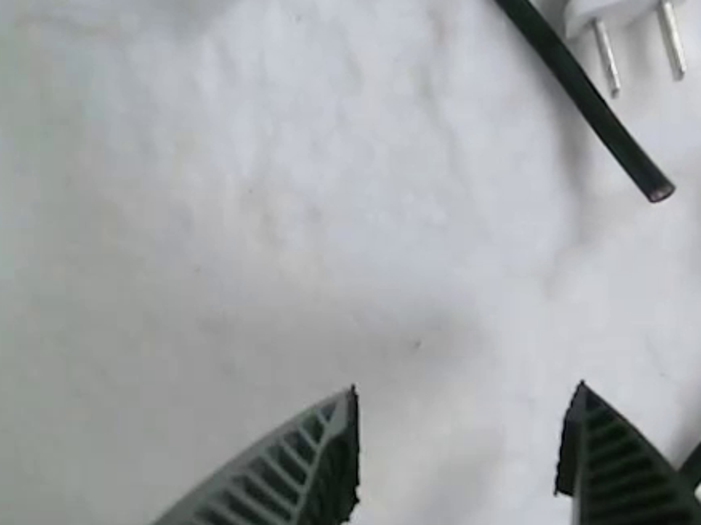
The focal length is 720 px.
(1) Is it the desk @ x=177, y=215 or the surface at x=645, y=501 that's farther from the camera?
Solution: desk @ x=177, y=215
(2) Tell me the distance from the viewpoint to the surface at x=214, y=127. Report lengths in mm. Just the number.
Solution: 161
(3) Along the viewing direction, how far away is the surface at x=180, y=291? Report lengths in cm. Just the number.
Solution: 16.5
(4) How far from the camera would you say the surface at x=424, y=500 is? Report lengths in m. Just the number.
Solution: 0.153
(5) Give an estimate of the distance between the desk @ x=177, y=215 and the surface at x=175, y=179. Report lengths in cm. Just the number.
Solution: 0.8
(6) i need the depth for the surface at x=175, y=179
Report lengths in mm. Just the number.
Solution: 164
